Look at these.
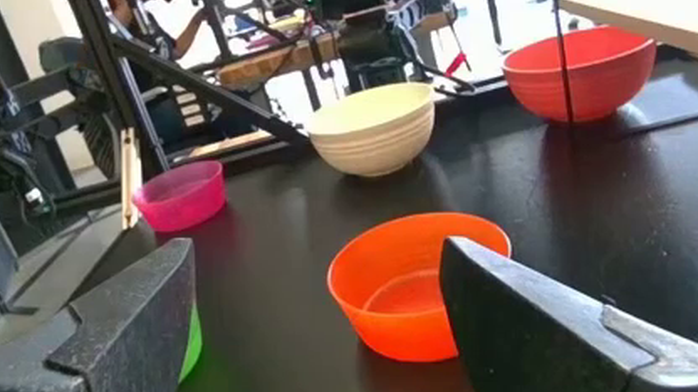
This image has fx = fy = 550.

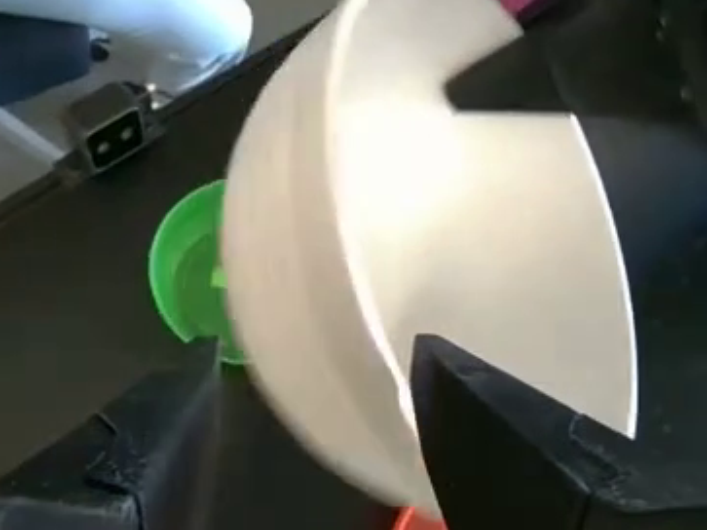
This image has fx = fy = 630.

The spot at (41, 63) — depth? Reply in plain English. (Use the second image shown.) 28.2 in, roughly.
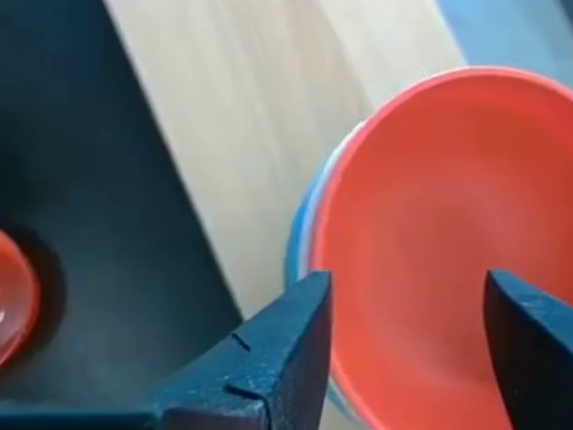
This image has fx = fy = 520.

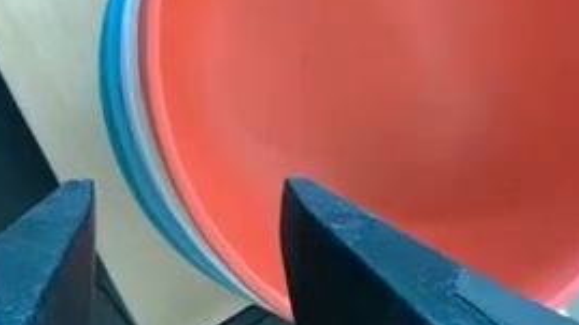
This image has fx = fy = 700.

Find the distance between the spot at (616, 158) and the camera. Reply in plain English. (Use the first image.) Close to 21.1 in.
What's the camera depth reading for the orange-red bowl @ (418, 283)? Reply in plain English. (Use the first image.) About 16.9 in from the camera.
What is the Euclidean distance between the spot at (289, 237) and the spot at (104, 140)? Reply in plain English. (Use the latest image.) Estimated: 7.3 in.
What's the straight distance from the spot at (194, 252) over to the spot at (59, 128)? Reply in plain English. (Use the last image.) Estimated: 4.5 in.
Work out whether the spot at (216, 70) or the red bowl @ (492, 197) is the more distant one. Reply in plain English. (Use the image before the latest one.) The spot at (216, 70), I'd say.
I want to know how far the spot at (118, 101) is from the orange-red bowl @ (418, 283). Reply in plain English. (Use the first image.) About 20.4 in apart.
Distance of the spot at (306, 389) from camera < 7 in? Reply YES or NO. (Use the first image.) NO
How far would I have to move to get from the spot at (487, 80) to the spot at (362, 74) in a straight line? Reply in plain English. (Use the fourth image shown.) Roughly 1.5 in.
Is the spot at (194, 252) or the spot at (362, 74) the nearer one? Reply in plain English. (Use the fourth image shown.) the spot at (194, 252)
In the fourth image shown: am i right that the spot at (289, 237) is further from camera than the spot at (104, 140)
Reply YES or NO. NO
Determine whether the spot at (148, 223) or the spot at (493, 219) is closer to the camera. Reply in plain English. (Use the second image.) the spot at (493, 219)
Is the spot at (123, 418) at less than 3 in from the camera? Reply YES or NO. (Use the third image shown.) YES
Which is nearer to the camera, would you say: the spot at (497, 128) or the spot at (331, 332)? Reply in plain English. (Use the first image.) Going with the spot at (331, 332).
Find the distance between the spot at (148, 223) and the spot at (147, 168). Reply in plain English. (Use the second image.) That's roughly 1.7 in.
